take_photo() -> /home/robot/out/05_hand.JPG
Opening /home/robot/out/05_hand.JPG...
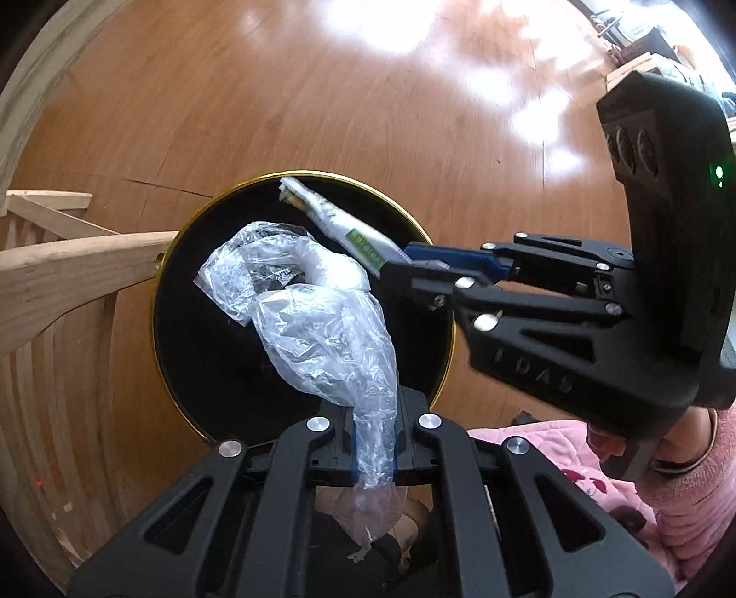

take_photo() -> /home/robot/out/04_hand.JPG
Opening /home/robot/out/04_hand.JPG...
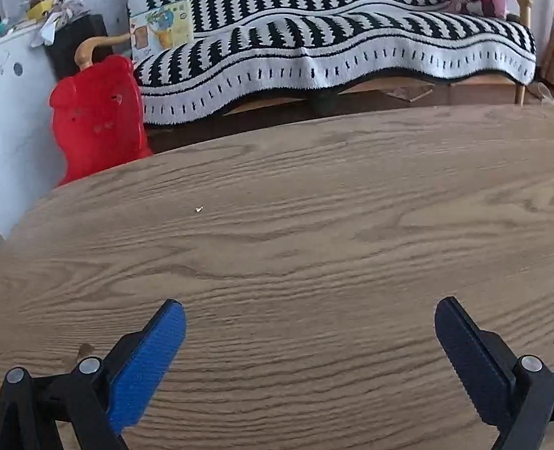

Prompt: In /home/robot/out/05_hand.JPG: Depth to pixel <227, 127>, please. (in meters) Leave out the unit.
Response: 0.459

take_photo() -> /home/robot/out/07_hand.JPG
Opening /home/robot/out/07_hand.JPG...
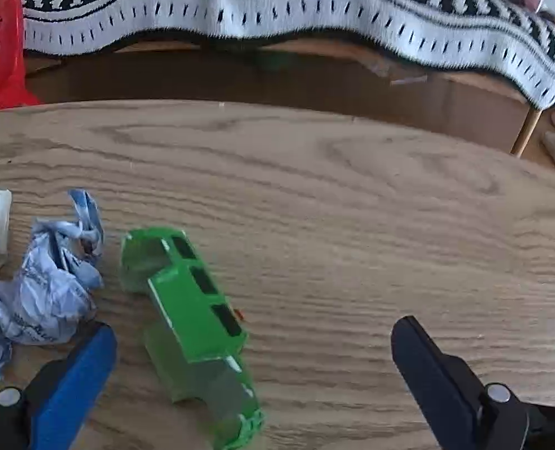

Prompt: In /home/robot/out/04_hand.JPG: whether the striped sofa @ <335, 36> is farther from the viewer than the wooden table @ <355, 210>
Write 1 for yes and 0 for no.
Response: 1

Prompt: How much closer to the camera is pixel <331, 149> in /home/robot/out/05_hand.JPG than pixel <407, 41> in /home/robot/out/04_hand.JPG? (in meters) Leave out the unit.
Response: 0.203

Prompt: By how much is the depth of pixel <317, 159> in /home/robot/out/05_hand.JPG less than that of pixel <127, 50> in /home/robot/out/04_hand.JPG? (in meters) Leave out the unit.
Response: 0.579

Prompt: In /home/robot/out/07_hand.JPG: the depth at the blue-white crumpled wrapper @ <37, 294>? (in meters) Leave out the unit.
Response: 0.093

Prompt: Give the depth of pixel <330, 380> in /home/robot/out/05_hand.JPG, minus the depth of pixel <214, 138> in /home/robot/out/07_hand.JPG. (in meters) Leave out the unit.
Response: -0.104

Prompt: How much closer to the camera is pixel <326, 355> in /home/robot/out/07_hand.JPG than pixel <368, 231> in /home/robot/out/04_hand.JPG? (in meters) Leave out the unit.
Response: 0.104

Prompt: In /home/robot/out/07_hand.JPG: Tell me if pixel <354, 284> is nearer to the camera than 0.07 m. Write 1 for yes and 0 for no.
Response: 0

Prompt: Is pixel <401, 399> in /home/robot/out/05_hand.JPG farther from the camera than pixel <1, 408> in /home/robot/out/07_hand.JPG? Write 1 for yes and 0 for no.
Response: 1

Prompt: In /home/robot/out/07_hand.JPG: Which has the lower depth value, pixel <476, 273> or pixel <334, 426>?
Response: pixel <334, 426>

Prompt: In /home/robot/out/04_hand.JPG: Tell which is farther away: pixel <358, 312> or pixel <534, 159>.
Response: pixel <534, 159>

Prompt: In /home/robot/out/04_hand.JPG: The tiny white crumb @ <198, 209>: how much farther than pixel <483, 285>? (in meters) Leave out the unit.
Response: 0.117

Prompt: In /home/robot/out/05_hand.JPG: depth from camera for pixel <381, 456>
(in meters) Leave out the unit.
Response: 0.078

